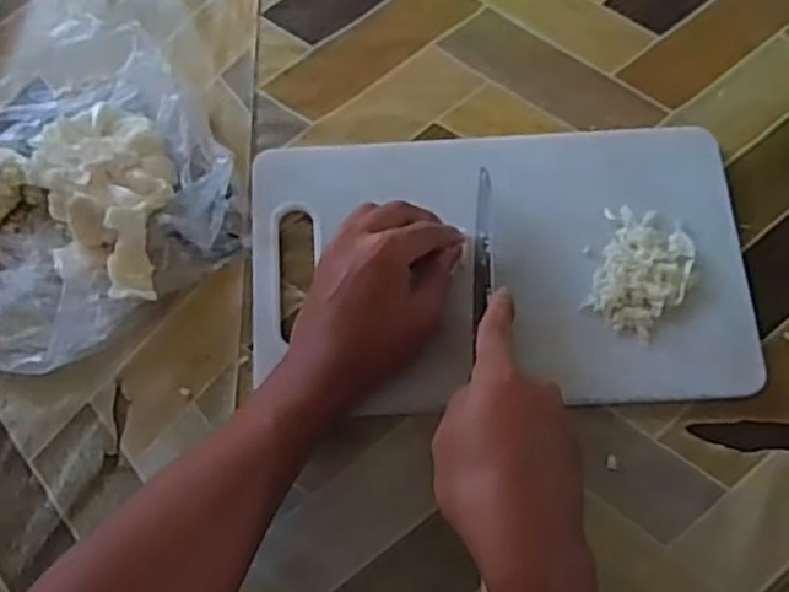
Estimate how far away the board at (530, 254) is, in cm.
53.0
